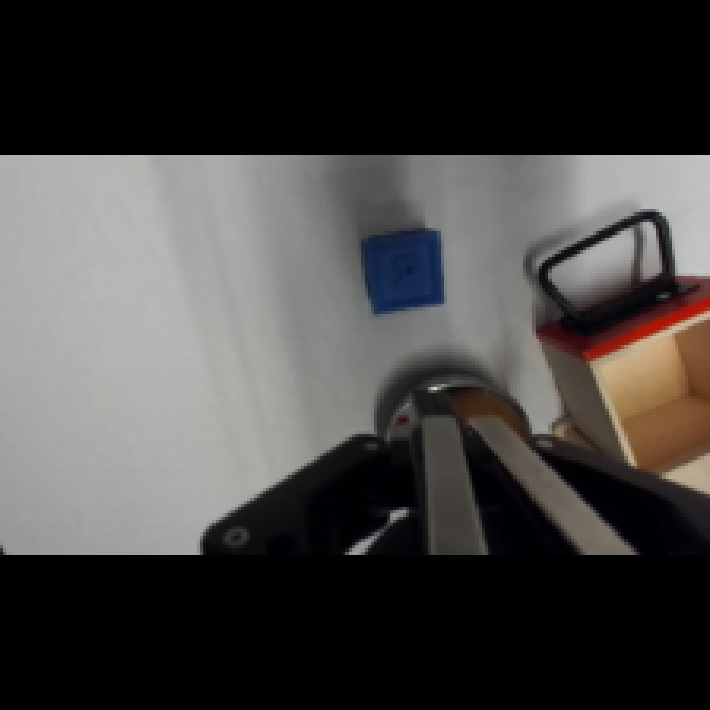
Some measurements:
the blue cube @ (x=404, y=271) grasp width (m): 0.057
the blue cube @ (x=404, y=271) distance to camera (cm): 28.6
